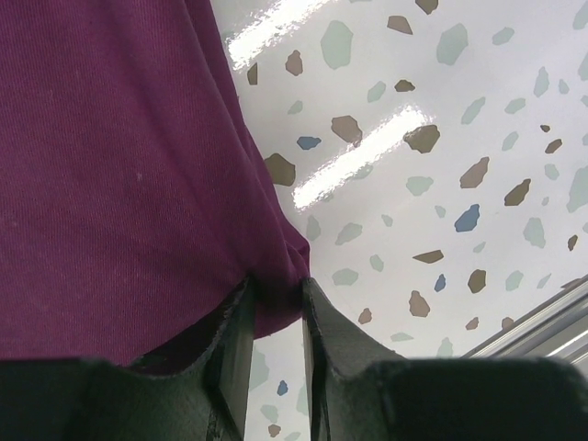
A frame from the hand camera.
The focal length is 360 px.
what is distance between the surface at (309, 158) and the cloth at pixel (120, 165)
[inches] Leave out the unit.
3.5
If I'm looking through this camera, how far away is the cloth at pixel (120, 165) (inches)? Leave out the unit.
6.0
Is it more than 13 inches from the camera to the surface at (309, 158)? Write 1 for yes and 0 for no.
0
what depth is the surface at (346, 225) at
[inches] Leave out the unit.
7.9
